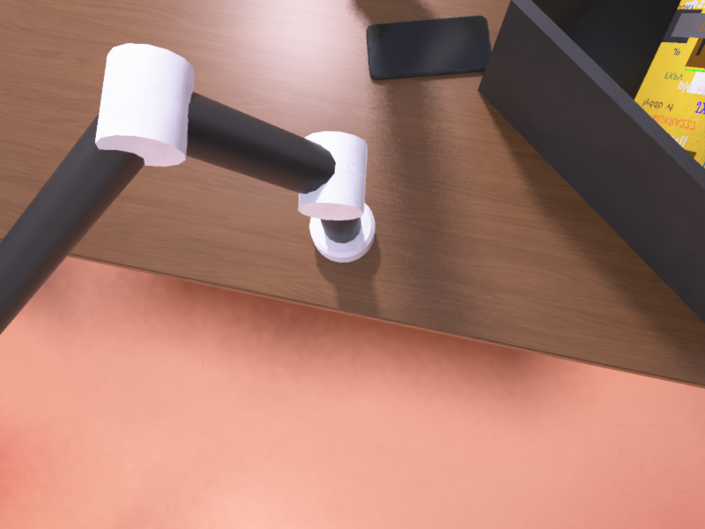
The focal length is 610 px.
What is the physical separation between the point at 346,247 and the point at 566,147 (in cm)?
24.7

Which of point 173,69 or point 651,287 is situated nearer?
point 173,69

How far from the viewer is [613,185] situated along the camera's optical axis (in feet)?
1.97

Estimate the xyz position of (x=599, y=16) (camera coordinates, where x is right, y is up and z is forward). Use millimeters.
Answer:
(286, 287, 705)

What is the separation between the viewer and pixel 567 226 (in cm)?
66.5

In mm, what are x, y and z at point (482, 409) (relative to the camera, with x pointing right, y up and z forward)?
(321, -358, 1505)

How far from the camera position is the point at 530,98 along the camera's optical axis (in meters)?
0.61

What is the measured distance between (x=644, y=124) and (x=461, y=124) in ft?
0.73

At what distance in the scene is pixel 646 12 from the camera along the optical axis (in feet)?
2.31

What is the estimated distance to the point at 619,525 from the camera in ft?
4.75

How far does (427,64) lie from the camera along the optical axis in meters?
0.69

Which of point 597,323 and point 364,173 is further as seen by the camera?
point 597,323

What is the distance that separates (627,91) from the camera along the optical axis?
0.69 meters

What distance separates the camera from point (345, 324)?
5.100 ft

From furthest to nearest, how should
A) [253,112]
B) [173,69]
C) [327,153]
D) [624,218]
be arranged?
[253,112] > [624,218] > [327,153] > [173,69]

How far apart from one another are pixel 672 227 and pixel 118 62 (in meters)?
0.49

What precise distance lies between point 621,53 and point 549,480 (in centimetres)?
109.8

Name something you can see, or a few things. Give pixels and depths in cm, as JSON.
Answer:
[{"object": "phone", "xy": [428, 48], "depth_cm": 69.9}]
